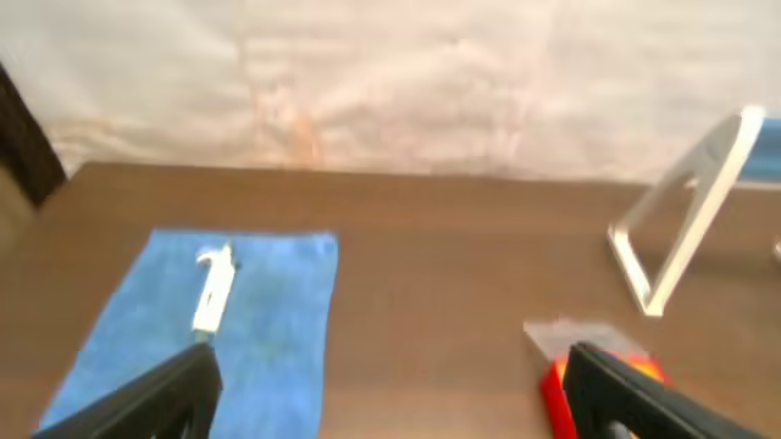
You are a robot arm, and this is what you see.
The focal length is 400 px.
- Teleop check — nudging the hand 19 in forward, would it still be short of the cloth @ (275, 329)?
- no
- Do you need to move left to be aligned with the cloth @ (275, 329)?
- yes
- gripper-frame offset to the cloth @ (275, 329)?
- left: 6.0 in, down: 10.5 in, forward: 11.7 in
